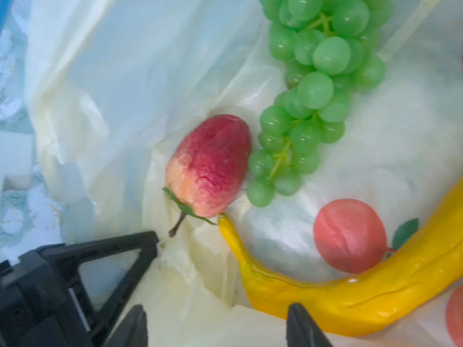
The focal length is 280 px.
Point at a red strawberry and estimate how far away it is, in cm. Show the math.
Location: (210, 158)
Opposite edges: (168, 164), (239, 189)
Span in the image = √((239 − 168)² + (189 − 164)²) = 75 px
Actual span ≈ 4.8 cm
Distance from the camera = focal length × actual span ÷ span in the image = 280 × 4.8 ÷ 75 = 17.9 cm
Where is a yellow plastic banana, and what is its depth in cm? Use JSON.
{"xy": [358, 305], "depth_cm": 14.7}
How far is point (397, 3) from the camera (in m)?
0.19
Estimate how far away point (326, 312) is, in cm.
15.2
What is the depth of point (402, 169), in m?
0.17
